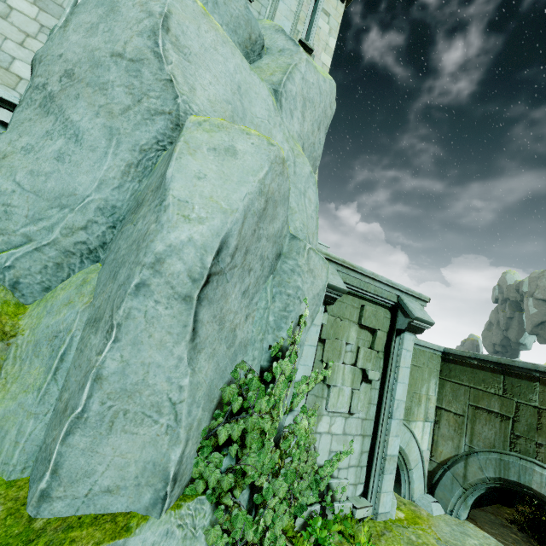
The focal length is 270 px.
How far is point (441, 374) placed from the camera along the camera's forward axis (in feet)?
31.3

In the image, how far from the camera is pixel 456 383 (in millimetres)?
9070

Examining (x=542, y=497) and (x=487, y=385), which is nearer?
(x=542, y=497)

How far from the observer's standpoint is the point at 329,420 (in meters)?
6.75

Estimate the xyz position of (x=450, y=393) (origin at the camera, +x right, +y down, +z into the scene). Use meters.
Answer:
(5.95, 4.03, 9.12)

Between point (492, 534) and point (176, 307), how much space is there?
11.3m

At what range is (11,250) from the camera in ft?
11.1

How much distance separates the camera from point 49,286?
3.45m

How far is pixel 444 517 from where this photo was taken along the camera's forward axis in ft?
26.1

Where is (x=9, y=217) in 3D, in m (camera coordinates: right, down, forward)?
(-3.29, -0.69, 3.42)

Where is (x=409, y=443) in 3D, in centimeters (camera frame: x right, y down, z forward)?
(422, 525, 841)

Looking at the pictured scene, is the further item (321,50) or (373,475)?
(321,50)

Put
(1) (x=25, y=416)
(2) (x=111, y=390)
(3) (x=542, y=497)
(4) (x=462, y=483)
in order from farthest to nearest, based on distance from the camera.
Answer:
(4) (x=462, y=483)
(3) (x=542, y=497)
(1) (x=25, y=416)
(2) (x=111, y=390)

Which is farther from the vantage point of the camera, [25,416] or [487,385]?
[487,385]

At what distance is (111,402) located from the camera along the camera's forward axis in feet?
7.90

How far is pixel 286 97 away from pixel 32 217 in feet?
15.1

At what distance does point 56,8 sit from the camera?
4645 millimetres

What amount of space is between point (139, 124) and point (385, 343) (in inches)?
302

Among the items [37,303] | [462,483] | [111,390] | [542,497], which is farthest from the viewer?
[462,483]

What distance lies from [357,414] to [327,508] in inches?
85.3

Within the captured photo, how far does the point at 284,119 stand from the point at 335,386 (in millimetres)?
6125

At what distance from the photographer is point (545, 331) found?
116 feet

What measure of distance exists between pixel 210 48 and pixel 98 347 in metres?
4.39
